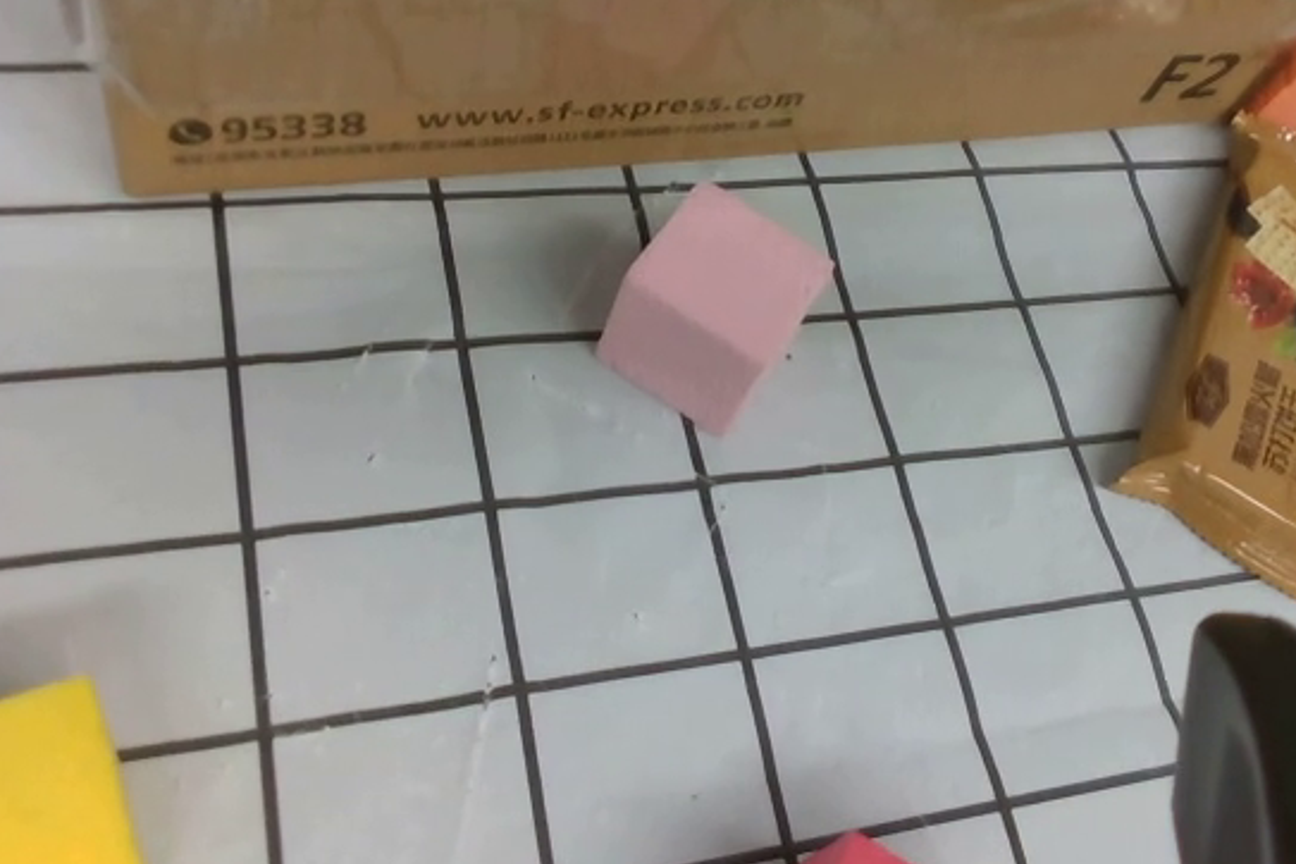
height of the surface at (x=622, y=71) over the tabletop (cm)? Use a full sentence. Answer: Measured up from the tabletop, the surface at (x=622, y=71) is at 4.4 cm.
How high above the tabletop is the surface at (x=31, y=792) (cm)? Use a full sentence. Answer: Measured up from the tabletop, the surface at (x=31, y=792) is at 3.6 cm.
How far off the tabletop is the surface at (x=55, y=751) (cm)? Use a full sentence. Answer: Measured up from the tabletop, the surface at (x=55, y=751) is at 3.7 cm.
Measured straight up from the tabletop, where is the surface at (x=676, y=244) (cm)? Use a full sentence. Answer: Relative to the tabletop, the height of the surface at (x=676, y=244) is 3.7 cm.
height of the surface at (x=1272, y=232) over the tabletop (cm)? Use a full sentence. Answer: The surface at (x=1272, y=232) is 1.8 cm above the tabletop.
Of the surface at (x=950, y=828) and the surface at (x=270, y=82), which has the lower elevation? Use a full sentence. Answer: The one that's lower is the surface at (x=950, y=828).
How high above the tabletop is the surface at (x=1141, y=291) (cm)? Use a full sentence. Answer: Measured up from the tabletop, the surface at (x=1141, y=291) is at 0.0 cm.
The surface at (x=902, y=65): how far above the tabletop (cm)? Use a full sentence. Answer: Relative to the tabletop, the height of the surface at (x=902, y=65) is 4.0 cm.
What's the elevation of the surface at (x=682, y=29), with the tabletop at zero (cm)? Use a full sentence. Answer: Measured up from the tabletop, the surface at (x=682, y=29) is at 6.0 cm.
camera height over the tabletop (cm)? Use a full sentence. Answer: The camera is 28.9 cm above the tabletop.
